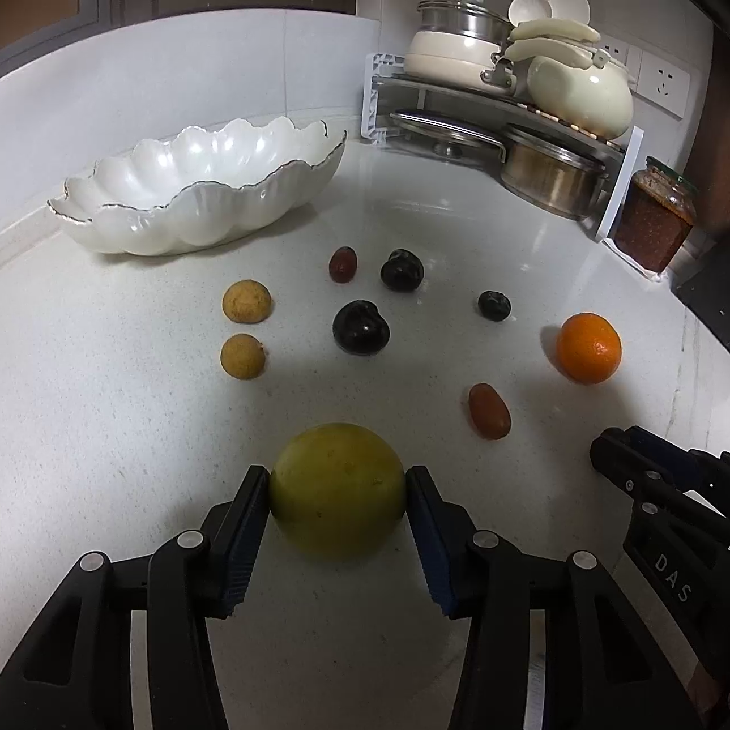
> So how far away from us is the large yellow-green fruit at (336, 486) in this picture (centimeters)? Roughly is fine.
about 9 cm
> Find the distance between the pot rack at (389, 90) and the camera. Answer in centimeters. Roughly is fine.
about 41 cm
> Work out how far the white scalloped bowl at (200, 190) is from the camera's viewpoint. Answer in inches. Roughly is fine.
about 7 in
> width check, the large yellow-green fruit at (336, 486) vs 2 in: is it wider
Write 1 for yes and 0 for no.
0
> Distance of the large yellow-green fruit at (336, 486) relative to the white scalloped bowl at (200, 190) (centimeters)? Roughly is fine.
about 18 cm
